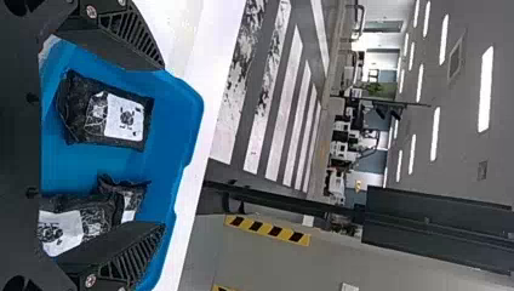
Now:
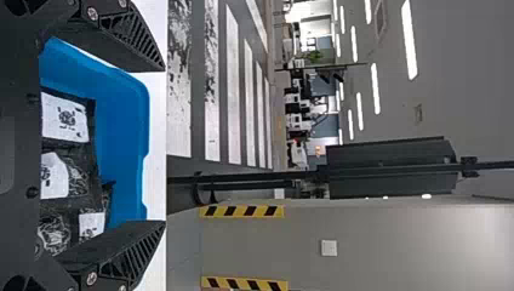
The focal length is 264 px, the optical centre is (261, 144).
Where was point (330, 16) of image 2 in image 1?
[399, 50]
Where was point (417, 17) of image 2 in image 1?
[501, 66]
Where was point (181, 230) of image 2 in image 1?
[206, 233]
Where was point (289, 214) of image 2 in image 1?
[314, 244]
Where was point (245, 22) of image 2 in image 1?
[310, 44]
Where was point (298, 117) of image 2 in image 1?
[344, 146]
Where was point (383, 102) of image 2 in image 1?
[441, 150]
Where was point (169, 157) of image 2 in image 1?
[210, 160]
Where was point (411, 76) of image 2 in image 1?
[480, 129]
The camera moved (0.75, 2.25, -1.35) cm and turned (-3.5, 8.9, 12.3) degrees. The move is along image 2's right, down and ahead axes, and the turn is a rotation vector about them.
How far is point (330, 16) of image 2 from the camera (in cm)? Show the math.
Same point in image 1: (399, 50)
Lens distortion: small
Corrected for the turn = (399, 50) rotated by (3.5, -8.9, -12.3) degrees = (330, 15)
Parallax in y = 15 - 16 = -1 px, too small to triangulate
Depth by eye ≈ 869.1 cm
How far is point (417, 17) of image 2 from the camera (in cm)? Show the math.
Same point in image 1: (501, 66)
Lens distortion: small
Corrected for the turn = (501, 66) rotated by (3.5, -8.9, -12.3) degrees = (419, 17)
Parallax in x = 419 - 417 = 2 px, too small to triangulate
Depth by eye ≈ 391.8 cm
